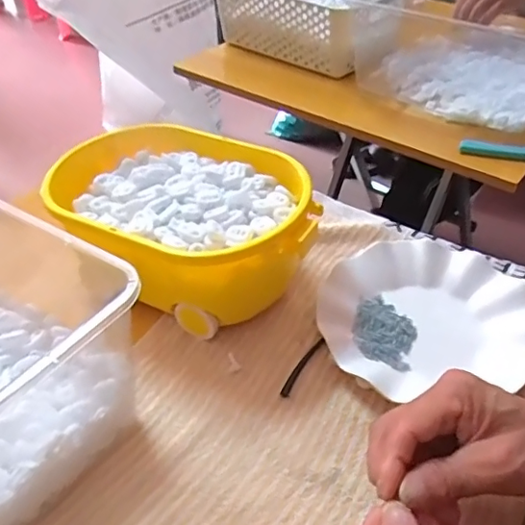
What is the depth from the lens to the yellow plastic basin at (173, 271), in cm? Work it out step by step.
Edges: (100, 135), (276, 302)
Real size parallel to the image plane ≈ 22.3 cm
Apparent size = √((276 - 100)² + (302 - 135)²) = 243 px
Focal length ≈ 540 px
Depth = focal length × real size / apparent size = 540 × 22.3 / 243 = 49.6 cm
